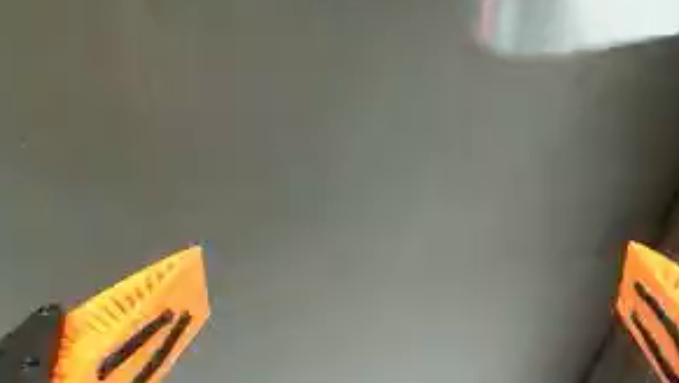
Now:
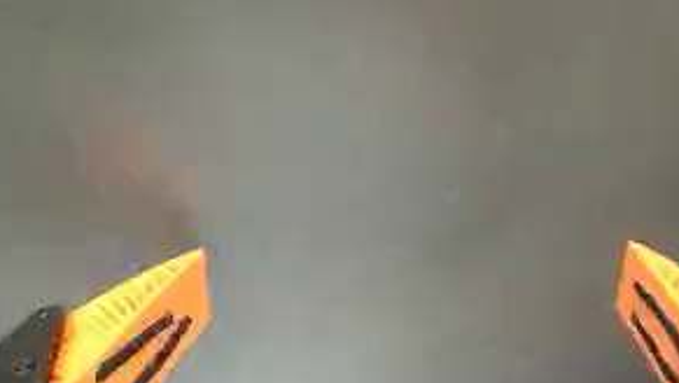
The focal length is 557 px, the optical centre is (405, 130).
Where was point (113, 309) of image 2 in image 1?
on the gripper
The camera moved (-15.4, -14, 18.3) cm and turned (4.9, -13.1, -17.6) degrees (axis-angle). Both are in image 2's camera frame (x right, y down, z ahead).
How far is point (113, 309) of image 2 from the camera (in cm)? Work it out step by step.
Match in image 1: it moves with the camera, so can't triangulate
Estimated depth ≈ 14.3 cm
